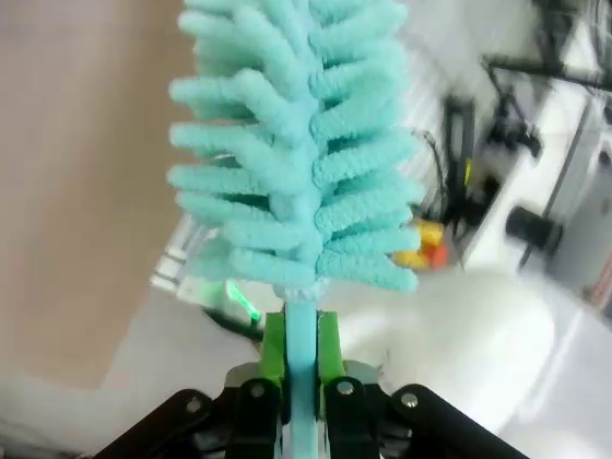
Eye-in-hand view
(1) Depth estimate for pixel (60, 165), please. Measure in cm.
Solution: 29.7
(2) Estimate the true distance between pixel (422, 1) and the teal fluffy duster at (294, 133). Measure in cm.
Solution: 64.1
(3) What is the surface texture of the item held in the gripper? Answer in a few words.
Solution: Soft, fuzzy, finger-like strands
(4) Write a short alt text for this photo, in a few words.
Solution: Robot gripper holding a fluffy teal duster
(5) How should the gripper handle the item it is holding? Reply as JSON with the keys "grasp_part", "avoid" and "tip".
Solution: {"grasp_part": "the smooth, narrow handle", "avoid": "squeezing or snagging the soft strands", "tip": "keep a steady grip so the handle does not twist or slip"}
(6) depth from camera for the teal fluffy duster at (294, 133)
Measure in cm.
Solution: 10.1
